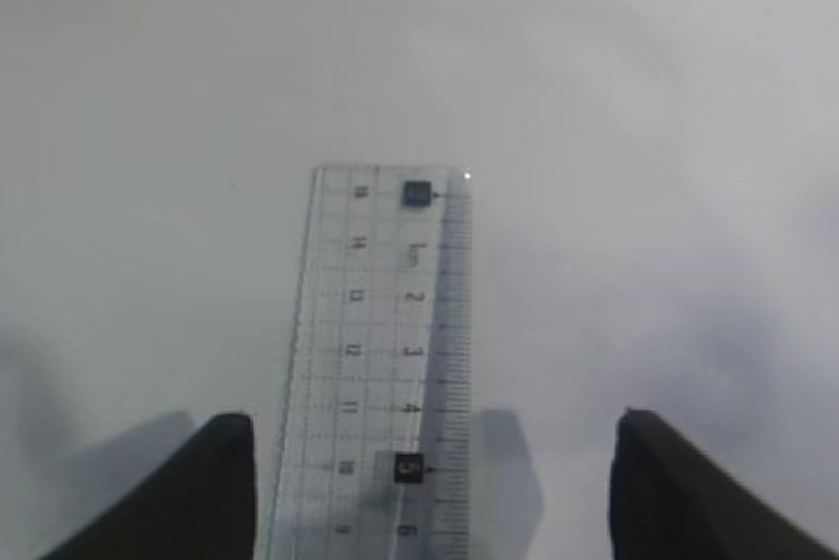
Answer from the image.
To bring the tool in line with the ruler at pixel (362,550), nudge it left.
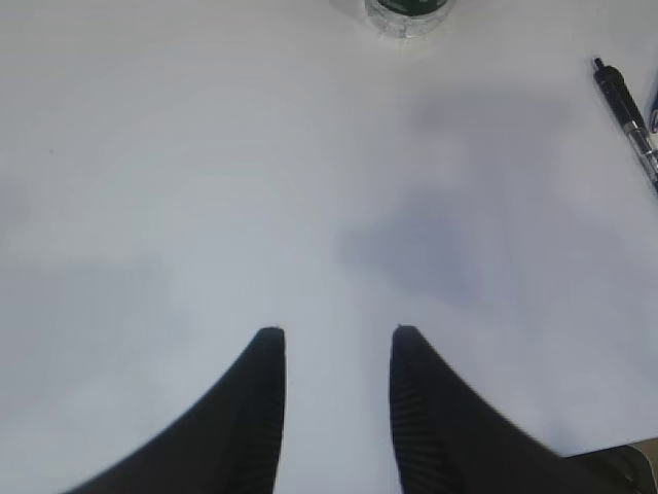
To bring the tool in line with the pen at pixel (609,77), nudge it right.
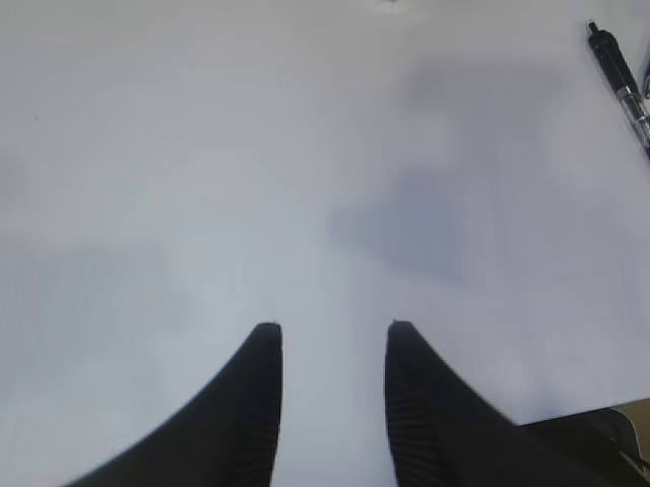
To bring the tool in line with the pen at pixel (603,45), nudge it right.
